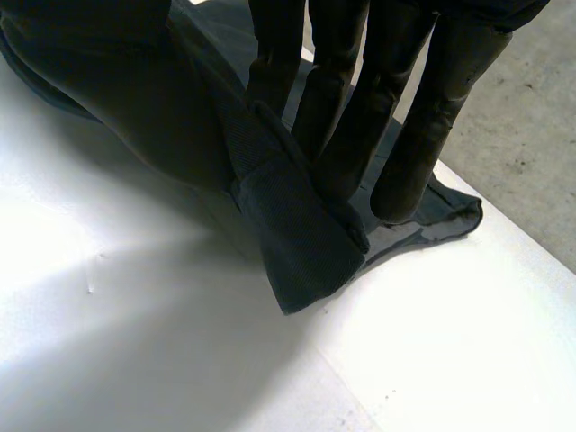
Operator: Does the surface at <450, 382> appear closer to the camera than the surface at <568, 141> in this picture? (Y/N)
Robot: Y
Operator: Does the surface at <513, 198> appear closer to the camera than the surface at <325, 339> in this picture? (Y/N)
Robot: N
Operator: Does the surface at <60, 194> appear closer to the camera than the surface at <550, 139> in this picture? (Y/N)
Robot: Y
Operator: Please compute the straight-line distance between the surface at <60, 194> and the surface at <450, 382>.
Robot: approx. 23.0 centimeters
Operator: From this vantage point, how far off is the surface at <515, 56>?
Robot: approx. 54.5 centimeters
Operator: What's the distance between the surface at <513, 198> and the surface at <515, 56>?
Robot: approx. 22.3 centimeters
